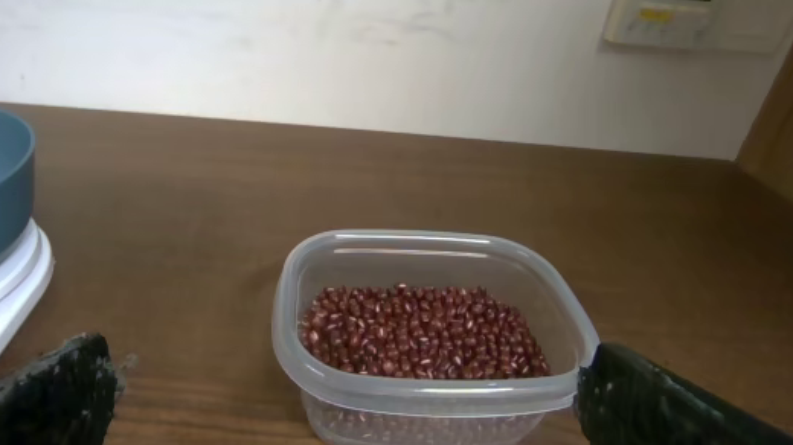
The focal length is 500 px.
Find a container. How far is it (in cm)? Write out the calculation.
Location: (374, 413)
Edge pixels: (273, 341), (598, 341)
Apparent size = 598 - 273 = 325 px
Real size ~ 15.9 cm
Depth = focal length * real size / apparent size = 500 * 15.9 / 325 = 24.5 cm
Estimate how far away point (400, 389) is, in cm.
21.1
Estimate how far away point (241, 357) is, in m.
0.303
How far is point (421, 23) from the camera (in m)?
0.570
